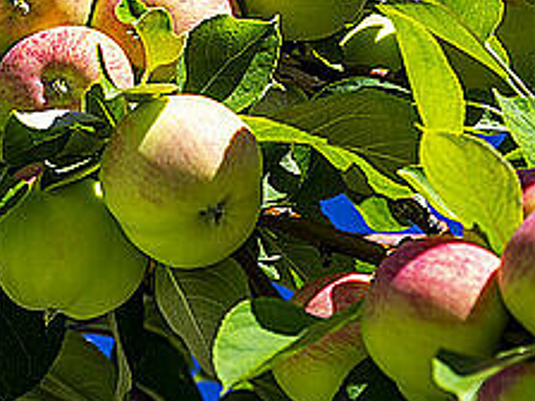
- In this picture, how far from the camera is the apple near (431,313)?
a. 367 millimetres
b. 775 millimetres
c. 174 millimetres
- b
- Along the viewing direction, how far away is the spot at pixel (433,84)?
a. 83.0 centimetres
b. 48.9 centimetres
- a
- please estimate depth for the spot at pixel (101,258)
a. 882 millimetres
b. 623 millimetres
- a
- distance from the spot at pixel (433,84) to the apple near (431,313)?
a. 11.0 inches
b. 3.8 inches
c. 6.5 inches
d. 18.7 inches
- b
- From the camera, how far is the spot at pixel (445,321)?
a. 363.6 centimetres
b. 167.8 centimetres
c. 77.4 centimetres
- c
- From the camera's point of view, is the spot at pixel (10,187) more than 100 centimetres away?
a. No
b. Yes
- a
